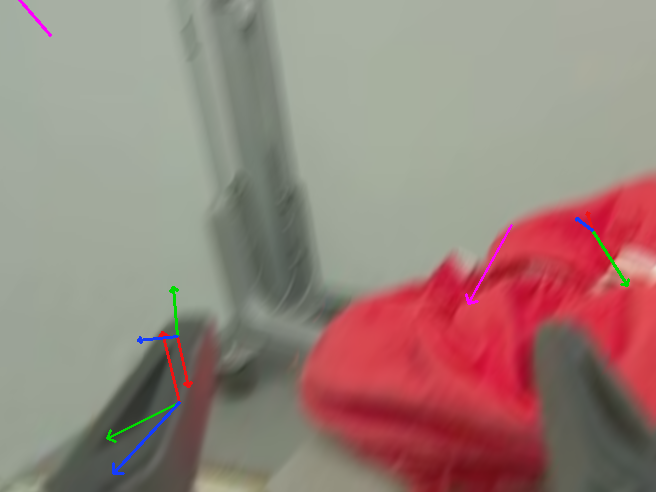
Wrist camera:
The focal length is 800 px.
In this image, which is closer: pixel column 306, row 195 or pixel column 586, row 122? Weighing pixel column 306, row 195 against pixel column 586, row 122 for camera distance, the nearer is pixel column 586, row 122.
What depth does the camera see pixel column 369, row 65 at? Pixel column 369, row 65 is at a depth of 979 mm.
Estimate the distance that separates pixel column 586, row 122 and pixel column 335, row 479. Taking depth into account, pixel column 586, row 122 and pixel column 335, row 479 are 619 mm apart.
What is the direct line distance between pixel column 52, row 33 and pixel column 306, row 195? The Euclidean distance from pixel column 52, row 33 to pixel column 306, row 195 measures 417 mm.
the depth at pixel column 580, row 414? Pixel column 580, row 414 sits 86 mm from the camera.
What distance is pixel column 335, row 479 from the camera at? In camera coordinates, pixel column 335, row 479 has a depth of 354 mm.
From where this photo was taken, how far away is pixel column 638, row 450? The depth at pixel column 638, row 450 is 80 mm.
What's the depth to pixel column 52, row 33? The z-distance from the camera to pixel column 52, row 33 is 815 mm.
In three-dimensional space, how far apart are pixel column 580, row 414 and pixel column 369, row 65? The distance separating pixel column 580, row 414 and pixel column 369, row 65 is roughly 924 mm.
